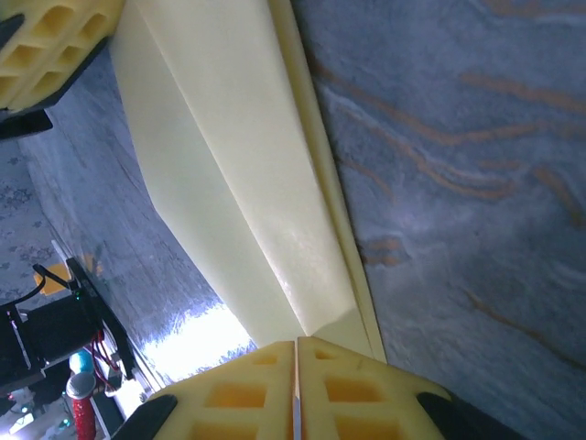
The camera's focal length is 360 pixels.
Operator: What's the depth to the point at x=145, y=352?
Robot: 295 mm.
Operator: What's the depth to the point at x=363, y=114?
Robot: 58 mm.
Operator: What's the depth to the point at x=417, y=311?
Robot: 63 mm.
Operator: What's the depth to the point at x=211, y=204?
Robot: 110 mm.
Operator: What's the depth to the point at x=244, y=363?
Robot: 77 mm.
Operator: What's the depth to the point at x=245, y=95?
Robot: 77 mm.
